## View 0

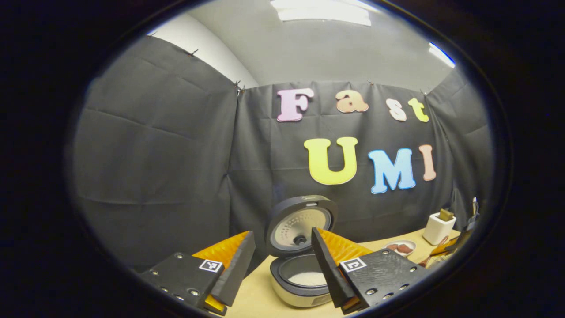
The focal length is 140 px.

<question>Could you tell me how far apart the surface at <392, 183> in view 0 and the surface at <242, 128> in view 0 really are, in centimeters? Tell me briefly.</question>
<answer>My estimate is 117.4 centimetres.</answer>
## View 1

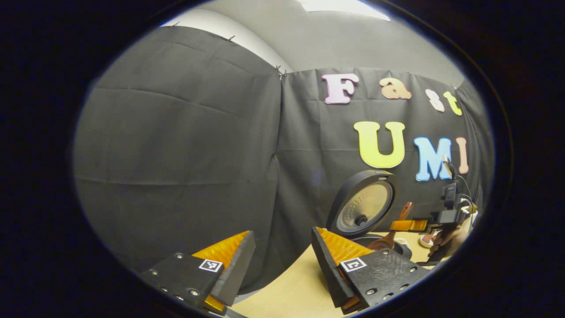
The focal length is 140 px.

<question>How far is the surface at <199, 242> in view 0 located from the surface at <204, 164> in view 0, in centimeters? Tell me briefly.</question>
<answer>About 54.6 centimetres, straight-line.</answer>
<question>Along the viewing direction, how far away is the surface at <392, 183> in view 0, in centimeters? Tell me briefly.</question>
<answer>Looks like 70.0 centimetres.</answer>
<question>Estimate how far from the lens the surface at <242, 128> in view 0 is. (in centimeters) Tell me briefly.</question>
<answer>About 104.8 centimetres from the camera.</answer>
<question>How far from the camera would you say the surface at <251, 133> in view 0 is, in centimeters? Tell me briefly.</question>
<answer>102.8 centimetres, roughly.</answer>
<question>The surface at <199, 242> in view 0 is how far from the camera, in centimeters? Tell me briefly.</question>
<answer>Looks like 57.8 centimetres.</answer>
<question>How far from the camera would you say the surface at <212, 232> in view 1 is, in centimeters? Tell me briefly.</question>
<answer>Roughly 54.4 centimetres from the viewpoint.</answer>
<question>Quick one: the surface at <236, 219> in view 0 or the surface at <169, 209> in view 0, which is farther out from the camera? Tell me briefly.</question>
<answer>The surface at <236, 219> in view 0, I'd say.</answer>
